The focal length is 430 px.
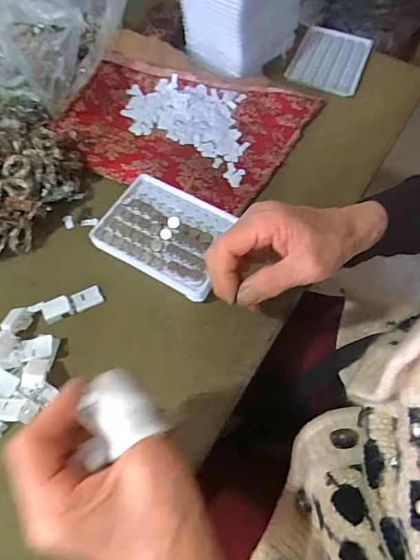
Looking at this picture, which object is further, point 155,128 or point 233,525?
point 155,128

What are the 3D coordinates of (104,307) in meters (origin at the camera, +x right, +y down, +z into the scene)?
(-0.102, 0.026, 0.420)

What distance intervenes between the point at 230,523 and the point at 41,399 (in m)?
0.20

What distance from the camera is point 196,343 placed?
0.40m

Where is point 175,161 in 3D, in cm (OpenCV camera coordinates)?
(-3.9, -13.7, 50.1)

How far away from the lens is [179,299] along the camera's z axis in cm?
42.2

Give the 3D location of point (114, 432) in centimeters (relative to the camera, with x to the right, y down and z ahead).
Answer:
(-4.8, 7.7, 21.8)

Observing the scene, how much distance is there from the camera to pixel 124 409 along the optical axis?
22.5 cm

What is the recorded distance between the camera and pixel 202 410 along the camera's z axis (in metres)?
0.37

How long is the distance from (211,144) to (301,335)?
0.25 m

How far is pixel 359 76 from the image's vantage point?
1.939 feet

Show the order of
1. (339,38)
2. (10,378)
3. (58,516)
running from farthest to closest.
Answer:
(339,38)
(10,378)
(58,516)

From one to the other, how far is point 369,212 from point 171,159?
251mm

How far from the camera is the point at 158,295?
1.400ft

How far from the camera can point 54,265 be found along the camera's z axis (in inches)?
17.36

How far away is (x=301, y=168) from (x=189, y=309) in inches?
9.04

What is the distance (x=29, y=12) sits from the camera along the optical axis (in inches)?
18.98

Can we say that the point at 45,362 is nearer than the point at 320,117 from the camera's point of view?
Yes

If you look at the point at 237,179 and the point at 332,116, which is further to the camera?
the point at 332,116

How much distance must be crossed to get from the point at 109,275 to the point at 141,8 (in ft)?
1.59

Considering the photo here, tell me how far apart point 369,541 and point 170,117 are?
47.9 cm

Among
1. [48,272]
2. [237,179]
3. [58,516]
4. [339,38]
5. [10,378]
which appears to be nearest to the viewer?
[58,516]

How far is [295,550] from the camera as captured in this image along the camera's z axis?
1.191 ft
